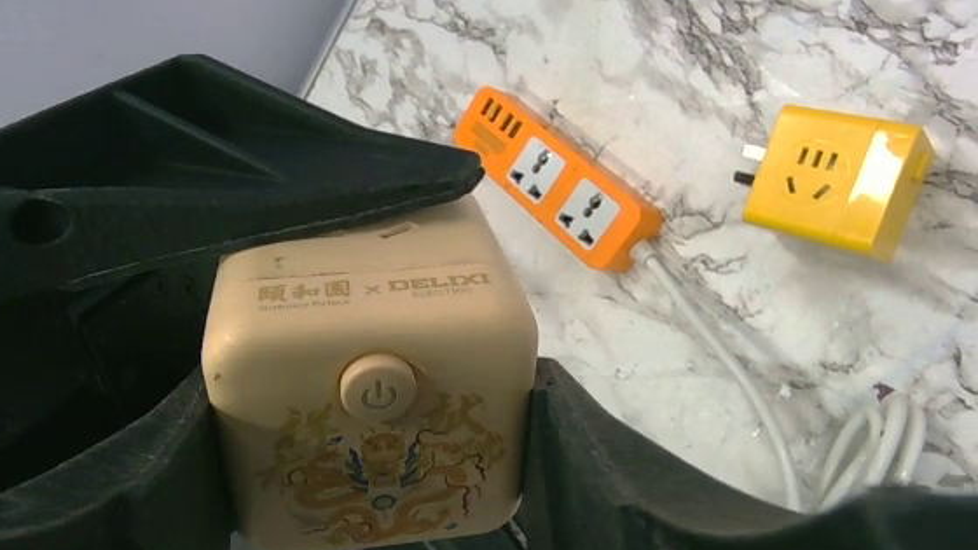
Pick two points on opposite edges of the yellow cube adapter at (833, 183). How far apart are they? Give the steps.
Actual size: about 5.8 cm
Endpoints: (817, 240), (853, 116)
Apparent size = sqrt((853 - 817)^2 + (240 - 116)^2) = 129 px
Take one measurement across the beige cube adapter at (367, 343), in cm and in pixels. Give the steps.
Actual size: about 5.7 cm
Endpoints: (342, 232), (414, 540)
Apparent size = sqrt((414 - 342)^2 + (540 - 232)^2) = 316 px
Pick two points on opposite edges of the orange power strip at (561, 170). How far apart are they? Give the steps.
Actual size: about 5.0 cm
Endpoints: (530, 210), (579, 148)
Apparent size = sqrt((579 - 530)^2 + (210 - 148)^2) = 79 px
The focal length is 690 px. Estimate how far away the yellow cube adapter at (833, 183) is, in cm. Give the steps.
Depth = focal length * actual size / apparent size = 690 * 5.8 / 129 = 31.0 cm
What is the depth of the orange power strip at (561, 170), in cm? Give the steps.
Depth = focal length * actual size / apparent size = 690 * 5.0 / 79 = 43.7 cm
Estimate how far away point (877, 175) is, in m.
0.298
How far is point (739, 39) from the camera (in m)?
0.399
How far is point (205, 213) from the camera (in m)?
0.124
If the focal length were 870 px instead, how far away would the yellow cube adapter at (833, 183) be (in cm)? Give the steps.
Depth = focal length * actual size / apparent size = 870 * 5.8 / 129 = 39.1 cm
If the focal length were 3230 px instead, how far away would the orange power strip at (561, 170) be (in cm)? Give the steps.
Depth = focal length * actual size / apparent size = 3230 * 5.0 / 79 = 204.4 cm
